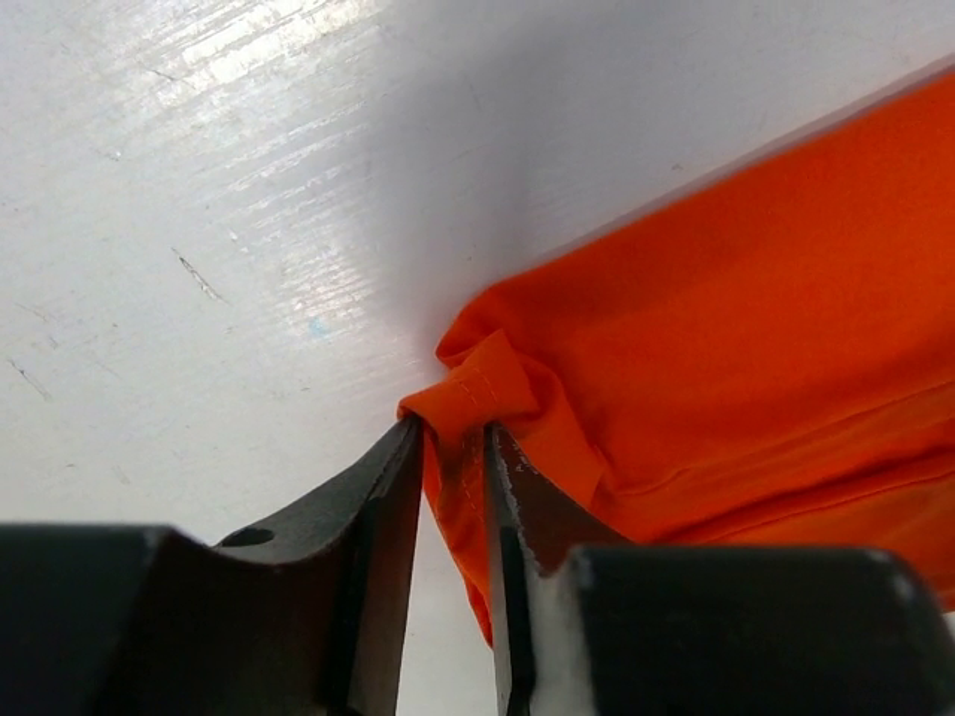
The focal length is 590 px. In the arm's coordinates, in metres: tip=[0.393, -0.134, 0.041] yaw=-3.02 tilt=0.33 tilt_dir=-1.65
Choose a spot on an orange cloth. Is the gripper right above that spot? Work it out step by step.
Orange cloth: at (727, 373)
Spot straight below the gripper: (452, 431)
Gap right in the image ≈ 0.082 m
Gap up in the image ≈ 0.001 m
Image right, in the arm's axes = (cos(yaw), sin(yaw)) = (cos(-3.02), sin(-3.02)) = (-0.993, -0.121)
Image up, in the arm's axes = (-sin(yaw), cos(yaw)) = (0.121, -0.993)
Move = gap right × image right + gap up × image up = 0.082 × (-0.993, -0.121) + 0.001 × (0.121, -0.993) = (-0.081, -0.011) m
Target = tip + move = (0.393, -0.134) + (-0.081, -0.011) = (0.312, -0.145) m
Distance to move = √((-0.081)² + (-0.011)²) = 0.082 m
Lined up (within 0.02 m)? 0.082 ≥ 0.02, so no
